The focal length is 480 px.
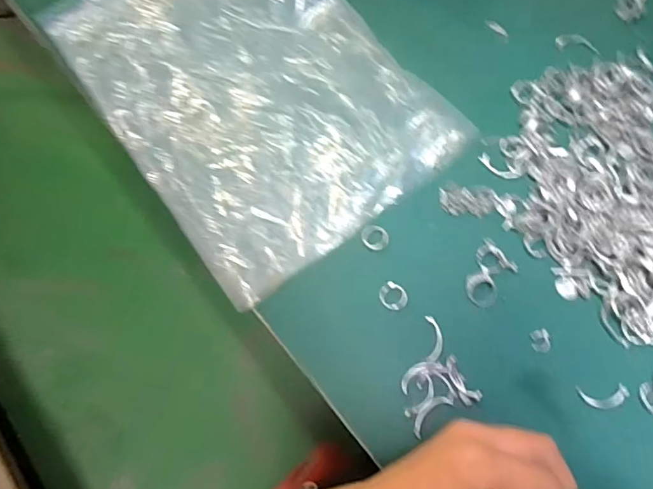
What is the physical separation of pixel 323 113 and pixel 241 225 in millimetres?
128

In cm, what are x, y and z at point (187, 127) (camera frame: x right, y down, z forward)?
(-12.5, -10.7, 45.4)

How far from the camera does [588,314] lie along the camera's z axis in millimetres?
359

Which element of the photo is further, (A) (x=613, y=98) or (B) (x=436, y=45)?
(B) (x=436, y=45)

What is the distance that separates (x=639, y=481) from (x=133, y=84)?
528mm

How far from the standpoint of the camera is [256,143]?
441mm

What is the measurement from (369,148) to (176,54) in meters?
0.215

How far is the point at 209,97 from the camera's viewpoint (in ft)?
1.532

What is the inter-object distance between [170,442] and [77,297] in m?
0.412

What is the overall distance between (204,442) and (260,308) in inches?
34.10

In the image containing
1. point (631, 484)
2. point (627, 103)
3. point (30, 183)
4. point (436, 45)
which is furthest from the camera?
point (30, 183)

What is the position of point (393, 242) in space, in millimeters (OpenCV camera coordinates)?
(58, -2, 404)

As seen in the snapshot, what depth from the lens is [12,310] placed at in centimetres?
120.9

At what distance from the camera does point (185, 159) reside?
44.0cm

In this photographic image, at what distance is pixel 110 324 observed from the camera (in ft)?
3.938

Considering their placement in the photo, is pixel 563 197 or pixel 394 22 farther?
pixel 394 22

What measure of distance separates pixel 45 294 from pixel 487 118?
1160 millimetres

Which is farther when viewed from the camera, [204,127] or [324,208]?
[204,127]

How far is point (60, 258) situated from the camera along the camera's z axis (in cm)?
124.7

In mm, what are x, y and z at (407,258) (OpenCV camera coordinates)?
(69, 12, 402)

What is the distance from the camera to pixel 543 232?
0.377 metres

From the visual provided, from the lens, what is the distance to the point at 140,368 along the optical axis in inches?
46.04

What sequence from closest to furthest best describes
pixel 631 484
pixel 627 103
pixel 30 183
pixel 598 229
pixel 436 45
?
pixel 631 484 → pixel 598 229 → pixel 627 103 → pixel 436 45 → pixel 30 183
